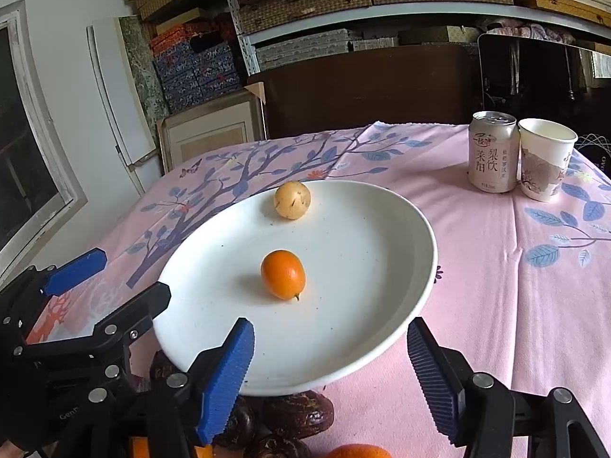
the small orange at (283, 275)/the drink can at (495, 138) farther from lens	the drink can
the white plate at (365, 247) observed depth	28 centimetres
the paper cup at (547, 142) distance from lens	23 centimetres
